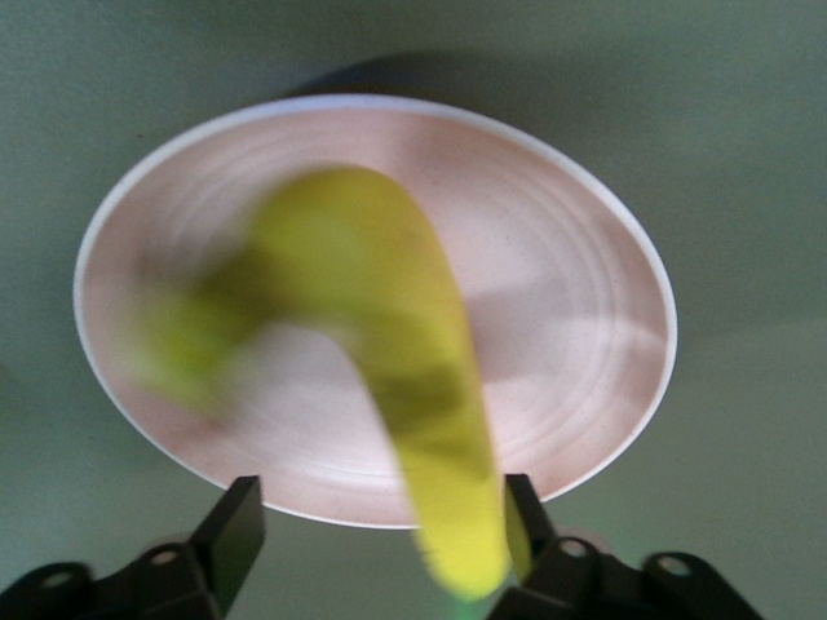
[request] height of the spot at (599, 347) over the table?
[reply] Its height is 1.5cm.
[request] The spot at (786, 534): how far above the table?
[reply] Its height is 0.0cm.
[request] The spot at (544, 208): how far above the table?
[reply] It's 1.5cm up.
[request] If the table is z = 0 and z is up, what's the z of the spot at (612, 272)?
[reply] Its height is 1.7cm.
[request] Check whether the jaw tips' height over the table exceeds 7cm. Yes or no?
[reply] no
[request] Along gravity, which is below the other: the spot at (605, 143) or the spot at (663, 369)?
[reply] The spot at (605, 143) is lower.
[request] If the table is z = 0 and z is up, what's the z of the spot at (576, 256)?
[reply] It's 1.5cm up.
